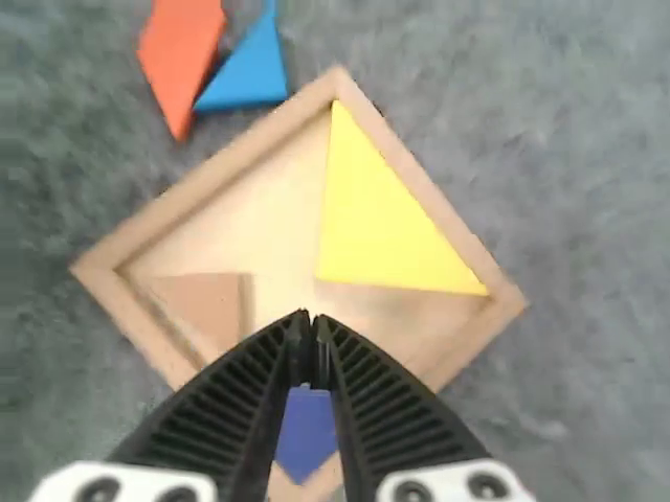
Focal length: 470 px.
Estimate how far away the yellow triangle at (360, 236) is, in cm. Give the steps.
Actual size ≈ 5.0 cm
Edges: (317, 270), (413, 196)
Size in pixels = √((413 − 317)² + (270 − 196)²) = 121 px
Distance = focal length × actual size / size in pixels = 470 × 5.0 / 121 = 19.4 cm
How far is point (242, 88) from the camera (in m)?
0.18
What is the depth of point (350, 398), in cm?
9.7
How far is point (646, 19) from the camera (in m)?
0.23
